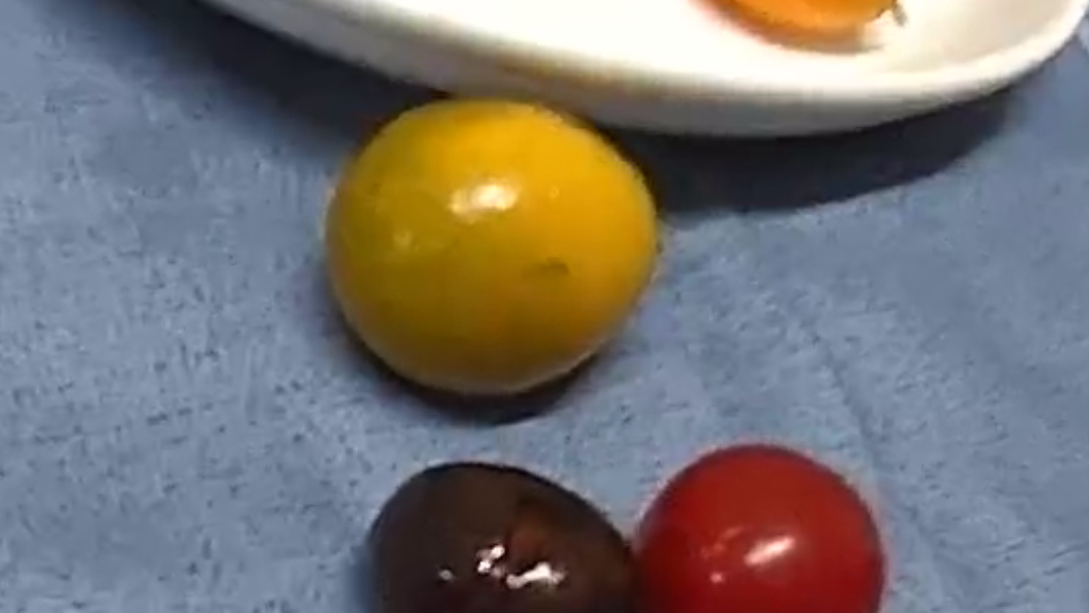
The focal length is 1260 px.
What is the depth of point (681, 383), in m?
0.175
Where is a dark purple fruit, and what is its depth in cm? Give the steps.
Position in the image: (503, 589)
Opposite edges: (368, 595), (634, 595)
Apparent size = 634 − 368 = 266 px
True size ≈ 2.8 cm
Depth = focal length × true size / apparent size = 1260 × 2.8 / 266 = 13.3 cm
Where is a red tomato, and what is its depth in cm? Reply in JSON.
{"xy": [763, 569], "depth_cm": 13.1}
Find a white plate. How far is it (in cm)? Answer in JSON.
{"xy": [556, 45], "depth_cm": 16.2}
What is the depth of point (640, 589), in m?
0.136
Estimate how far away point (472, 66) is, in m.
0.171
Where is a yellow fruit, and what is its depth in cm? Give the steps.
Position in the image: (487, 246)
Opposite edges: (341, 176), (628, 320)
Apparent size = √((628 − 341)² + (320 − 176)²) = 321 px
True size ≈ 4.0 cm
Depth = focal length × true size / apparent size = 1260 × 4.0 / 321 = 15.7 cm
